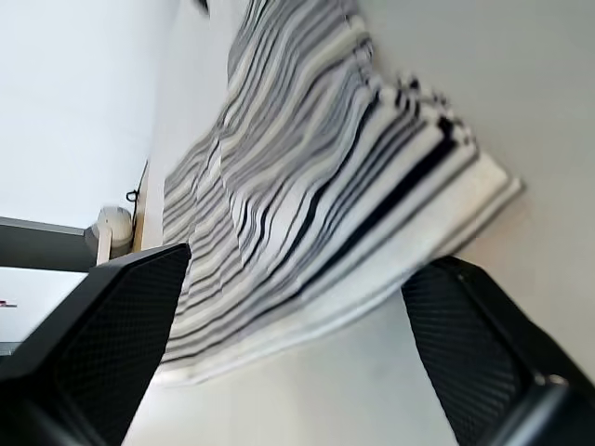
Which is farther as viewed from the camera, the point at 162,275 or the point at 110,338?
the point at 162,275

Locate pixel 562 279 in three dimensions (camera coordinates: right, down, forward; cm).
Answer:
(7.9, 1.2, 8.4)

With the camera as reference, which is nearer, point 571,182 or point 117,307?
point 117,307

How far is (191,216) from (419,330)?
0.868 feet

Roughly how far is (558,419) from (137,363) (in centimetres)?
8.4

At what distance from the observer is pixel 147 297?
0.073m

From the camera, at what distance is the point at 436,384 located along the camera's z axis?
76 millimetres

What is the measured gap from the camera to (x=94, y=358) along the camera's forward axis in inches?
2.19

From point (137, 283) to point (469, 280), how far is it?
0.259 feet

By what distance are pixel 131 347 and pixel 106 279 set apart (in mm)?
17

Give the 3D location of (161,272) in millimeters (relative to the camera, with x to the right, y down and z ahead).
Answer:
(-40, 10, 81)

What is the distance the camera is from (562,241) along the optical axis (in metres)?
0.085

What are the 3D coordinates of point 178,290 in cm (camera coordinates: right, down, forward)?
(-3.9, 1.7, 9.2)

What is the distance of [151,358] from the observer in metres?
0.076

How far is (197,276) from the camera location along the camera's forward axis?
24.5 centimetres

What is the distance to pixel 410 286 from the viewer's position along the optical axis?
0.278ft

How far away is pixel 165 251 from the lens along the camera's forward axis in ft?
0.280

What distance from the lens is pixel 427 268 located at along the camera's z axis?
0.080 m

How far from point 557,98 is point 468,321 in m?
0.085

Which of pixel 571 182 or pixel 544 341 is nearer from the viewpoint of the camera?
pixel 544 341
